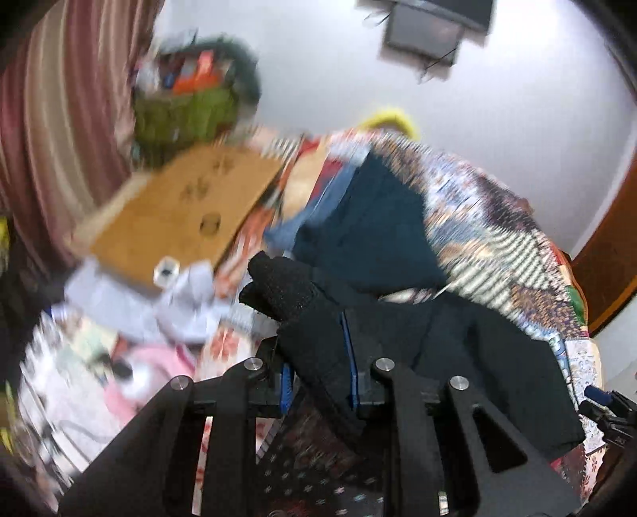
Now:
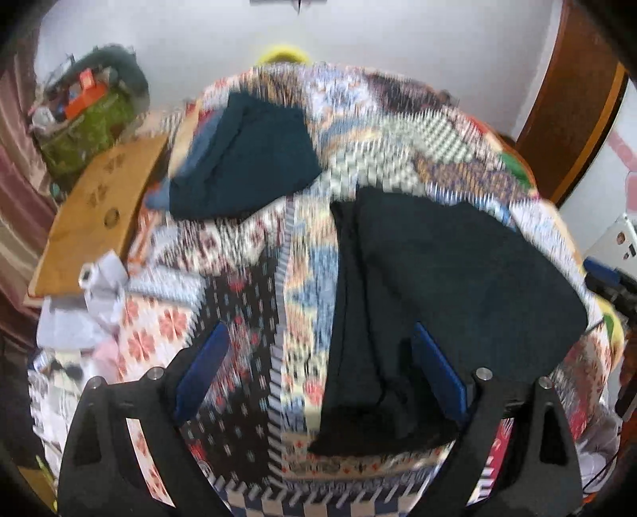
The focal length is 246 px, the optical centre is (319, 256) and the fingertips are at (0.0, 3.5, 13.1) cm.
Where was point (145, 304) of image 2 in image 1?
[249, 345]
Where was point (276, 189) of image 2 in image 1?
[403, 279]
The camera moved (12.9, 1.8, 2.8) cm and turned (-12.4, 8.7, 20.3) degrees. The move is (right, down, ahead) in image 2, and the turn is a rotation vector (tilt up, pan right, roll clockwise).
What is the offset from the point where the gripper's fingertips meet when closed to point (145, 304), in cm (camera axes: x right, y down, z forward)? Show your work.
In image 1: (249, 345)
Lens distortion: too large to triangulate
Depth by eye ≈ 25.5 cm
Right of the camera ≈ -22.7 cm
Down from the camera ≈ 6.3 cm
Offset = (right, down, depth) − fingertips = (-22.7, 6.3, 25.5) − (0.0, 3.5, 13.1) = (-22.7, 2.8, 12.4) cm
Between the fingers? no
